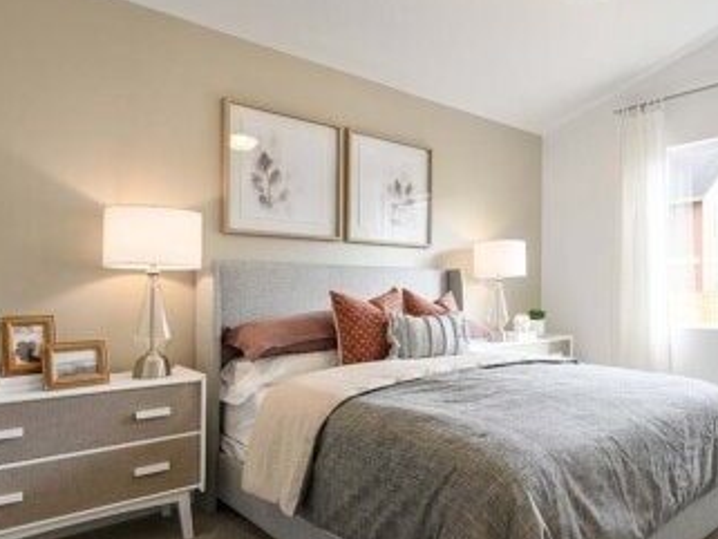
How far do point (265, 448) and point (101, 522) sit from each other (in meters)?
1.03

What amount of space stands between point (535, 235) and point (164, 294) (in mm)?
3083

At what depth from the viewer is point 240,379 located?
2.61 metres

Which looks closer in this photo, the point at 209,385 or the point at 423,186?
the point at 209,385

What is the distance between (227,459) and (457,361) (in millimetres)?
1193

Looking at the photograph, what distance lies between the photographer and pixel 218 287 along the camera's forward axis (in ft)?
9.20

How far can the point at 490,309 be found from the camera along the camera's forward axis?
4.17 meters

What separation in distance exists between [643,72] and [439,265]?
212 centimetres

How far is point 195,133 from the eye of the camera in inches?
116

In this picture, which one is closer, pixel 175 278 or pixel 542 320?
pixel 175 278

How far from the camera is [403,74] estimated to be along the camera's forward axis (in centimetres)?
360

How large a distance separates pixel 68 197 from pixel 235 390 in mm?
1132

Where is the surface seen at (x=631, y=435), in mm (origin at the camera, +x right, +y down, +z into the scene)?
(909, 551, 1620)

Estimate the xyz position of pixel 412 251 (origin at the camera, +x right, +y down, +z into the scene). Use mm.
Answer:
(411, -120, 3784)

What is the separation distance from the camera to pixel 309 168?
3278mm

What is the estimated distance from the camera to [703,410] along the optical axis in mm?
1896

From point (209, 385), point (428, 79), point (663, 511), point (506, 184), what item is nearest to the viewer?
point (663, 511)

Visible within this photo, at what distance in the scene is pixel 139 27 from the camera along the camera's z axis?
2.82 metres

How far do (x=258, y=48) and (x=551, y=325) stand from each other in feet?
10.2

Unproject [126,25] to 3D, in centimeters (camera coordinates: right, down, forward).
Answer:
(-106, -115, 279)

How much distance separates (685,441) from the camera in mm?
1755

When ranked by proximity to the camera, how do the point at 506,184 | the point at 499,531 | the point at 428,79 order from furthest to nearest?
1. the point at 506,184
2. the point at 428,79
3. the point at 499,531

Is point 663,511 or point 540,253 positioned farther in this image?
point 540,253
